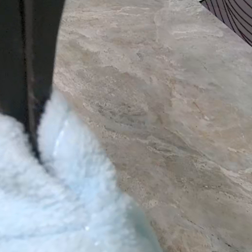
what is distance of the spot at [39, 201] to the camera Around 72 millimeters.
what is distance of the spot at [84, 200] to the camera Around 74 millimeters.
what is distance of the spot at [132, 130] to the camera Around 386 millimeters.
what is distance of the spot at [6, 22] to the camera Around 73 millimeters.
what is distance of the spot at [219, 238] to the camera Around 305 millimeters.
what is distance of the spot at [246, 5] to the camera Around 686 millimeters.
